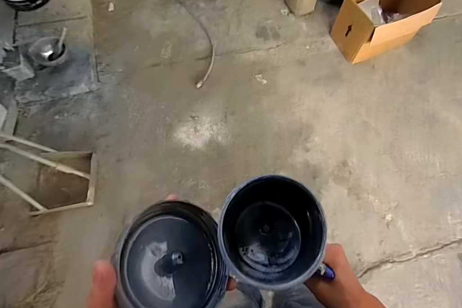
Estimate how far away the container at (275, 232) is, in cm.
29.3
